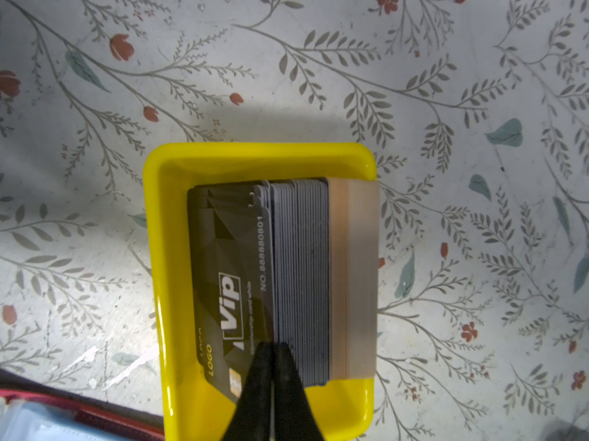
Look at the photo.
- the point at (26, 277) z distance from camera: 0.112 m
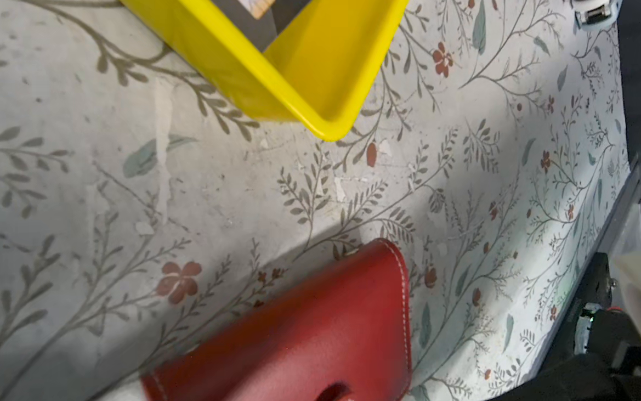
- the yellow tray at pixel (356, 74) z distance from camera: 0.115 m
